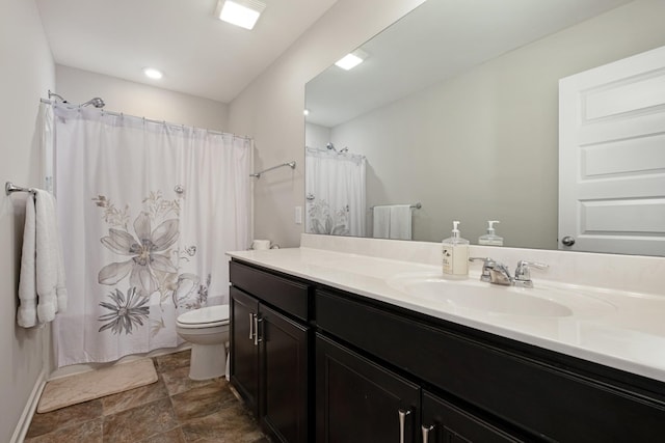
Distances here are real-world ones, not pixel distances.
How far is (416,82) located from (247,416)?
1942mm

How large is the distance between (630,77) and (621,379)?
0.85 m

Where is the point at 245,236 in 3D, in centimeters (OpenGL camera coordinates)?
(-80, -13, -274)

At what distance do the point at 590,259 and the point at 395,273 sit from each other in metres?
0.59

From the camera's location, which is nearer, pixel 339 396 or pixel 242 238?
pixel 339 396

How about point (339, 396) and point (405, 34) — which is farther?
point (405, 34)

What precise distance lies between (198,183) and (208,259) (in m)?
0.66

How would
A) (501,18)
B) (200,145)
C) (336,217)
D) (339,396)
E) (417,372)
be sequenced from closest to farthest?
(417,372)
(339,396)
(501,18)
(336,217)
(200,145)

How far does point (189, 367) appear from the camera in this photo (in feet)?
7.08

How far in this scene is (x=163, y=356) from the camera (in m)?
2.34

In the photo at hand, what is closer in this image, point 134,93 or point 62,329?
point 62,329

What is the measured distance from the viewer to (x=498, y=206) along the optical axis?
3.63ft

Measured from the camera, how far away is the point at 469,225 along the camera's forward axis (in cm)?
119

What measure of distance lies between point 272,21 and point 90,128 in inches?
58.0

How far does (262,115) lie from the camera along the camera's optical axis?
2637 mm

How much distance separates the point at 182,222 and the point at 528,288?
2382 mm

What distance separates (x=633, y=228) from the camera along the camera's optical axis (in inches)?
32.1

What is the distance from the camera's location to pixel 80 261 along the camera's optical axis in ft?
6.67

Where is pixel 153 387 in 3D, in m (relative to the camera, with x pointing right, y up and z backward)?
(-1.14, -1.06, -1.90)

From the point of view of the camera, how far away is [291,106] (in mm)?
2213

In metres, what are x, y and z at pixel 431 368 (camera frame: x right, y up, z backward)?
(0.22, -0.33, -0.67)

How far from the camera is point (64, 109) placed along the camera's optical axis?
2008mm

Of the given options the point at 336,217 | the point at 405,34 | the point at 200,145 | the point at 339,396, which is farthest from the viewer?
the point at 200,145
